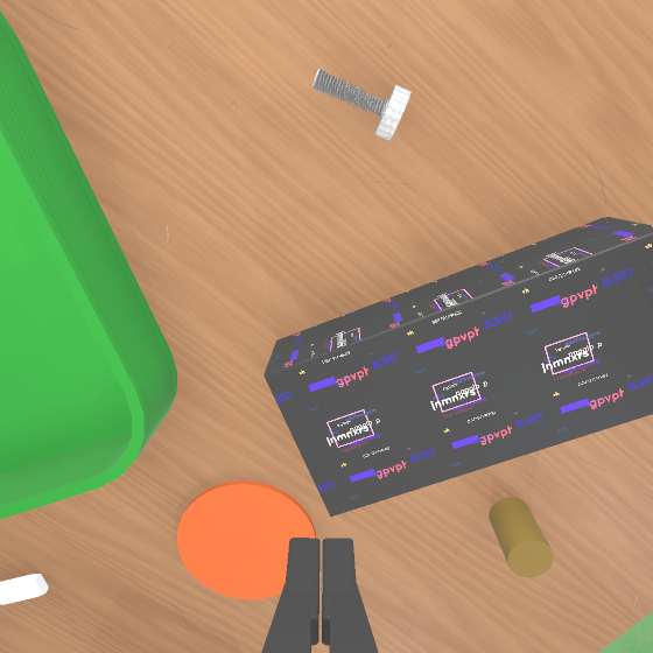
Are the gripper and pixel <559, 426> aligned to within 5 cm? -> no
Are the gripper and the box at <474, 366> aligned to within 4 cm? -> no
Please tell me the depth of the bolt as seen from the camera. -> The bolt has a depth from the camera of 25 cm.
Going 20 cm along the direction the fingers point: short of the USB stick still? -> no
